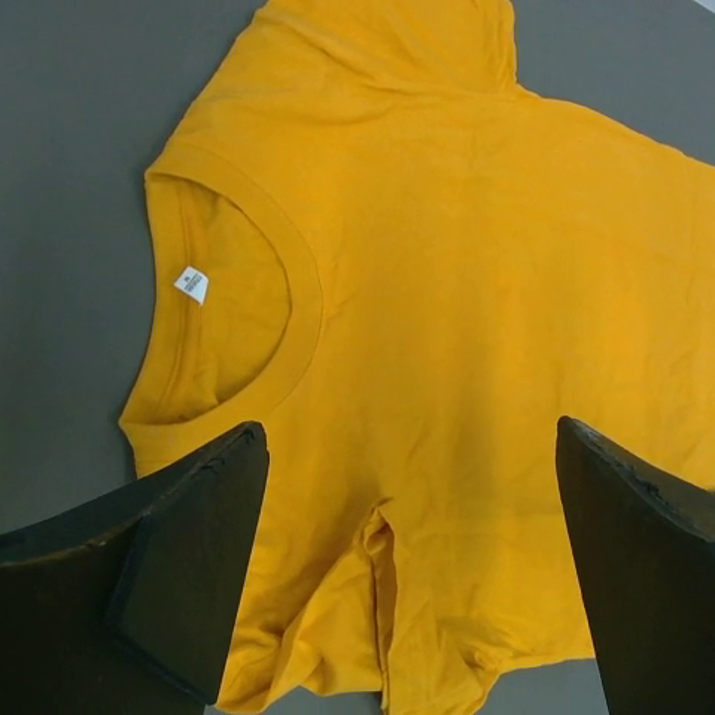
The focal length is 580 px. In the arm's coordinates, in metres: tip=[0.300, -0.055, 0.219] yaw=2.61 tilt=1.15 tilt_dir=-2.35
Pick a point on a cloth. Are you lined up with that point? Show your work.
Cloth: pixel (449, 259)
Where the gripper would land if lowered straight down: (241, 461)
Offset right in the image: about 0.134 m
Offset up in the image: about 0.141 m
Image right, in the arm's axes = (cos(yaw), sin(yaw)) = (cos(2.61), sin(2.61)) = (-0.862, 0.507)
Image up, in the arm's axes = (-sin(yaw), cos(yaw)) = (-0.507, -0.862)
Move = offset right * image right + offset up * image up = 0.134 * (-0.862, 0.507) + 0.141 * (-0.507, -0.862) = (-0.187, -0.054) m
Target = tip + move = (0.300, -0.055) + (-0.187, -0.054) = (0.113, -0.109) m
Distance to move = sqrt((-0.187)^2 + (-0.054)^2) = 0.195 m
Lined up (within 0.02 m)? 0.195 >= 0.02, so no
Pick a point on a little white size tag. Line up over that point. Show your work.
Little white size tag: pixel (194, 283)
Where the gripper would land if lowered straight down: (241, 461)
Offset right in the image: about -0.035 m
Offset up in the image: about 0.092 m
Image right, in the arm's axes = (cos(yaw), sin(yaw)) = (cos(2.61), sin(2.61)) = (-0.862, 0.507)
Image up, in the arm's axes = (-sin(yaw), cos(yaw)) = (-0.507, -0.862)
Move = offset right * image right + offset up * image up = -0.035 * (-0.862, 0.507) + 0.092 * (-0.507, -0.862) = (-0.016, -0.097) m
Target = tip + move = (0.300, -0.055) + (-0.016, -0.097) = (0.284, -0.152) m
Distance to move = sqrt((-0.016)^2 + (-0.097)^2) = 0.098 m
Lined up to begin with (within 0.02 m)? 0.098 >= 0.02, so no
